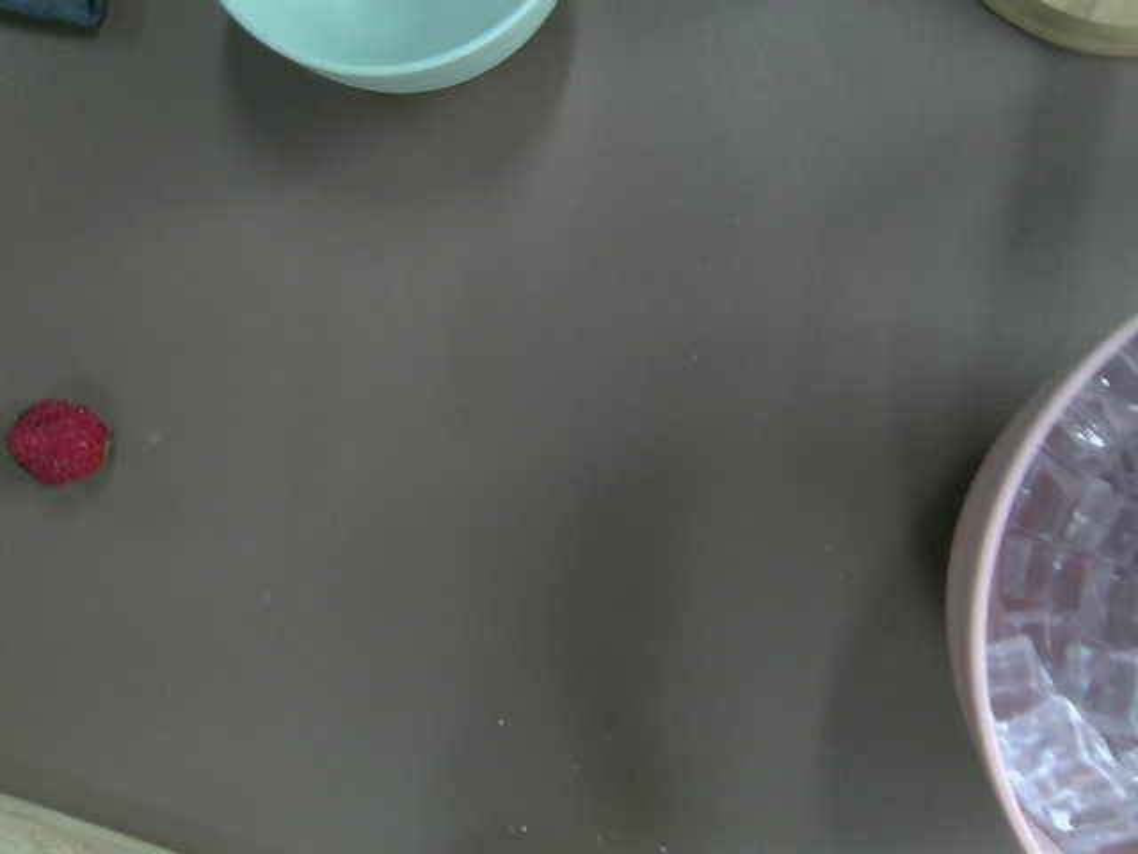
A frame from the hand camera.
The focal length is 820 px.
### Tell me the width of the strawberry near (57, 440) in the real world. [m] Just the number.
0.035

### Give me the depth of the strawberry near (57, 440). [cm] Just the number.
31.2

